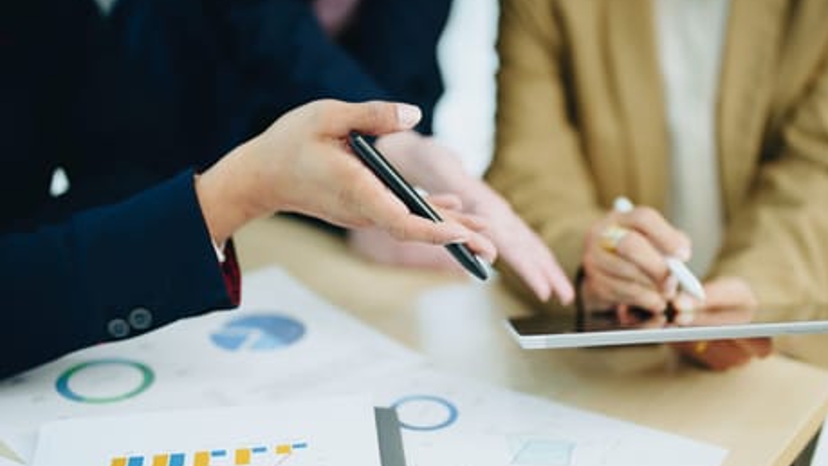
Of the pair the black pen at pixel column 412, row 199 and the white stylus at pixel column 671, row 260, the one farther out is the white stylus.
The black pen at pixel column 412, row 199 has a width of 1 cm.
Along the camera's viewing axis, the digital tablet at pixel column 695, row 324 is 104 cm out.
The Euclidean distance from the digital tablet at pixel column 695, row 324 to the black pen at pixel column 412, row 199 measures 22 cm.
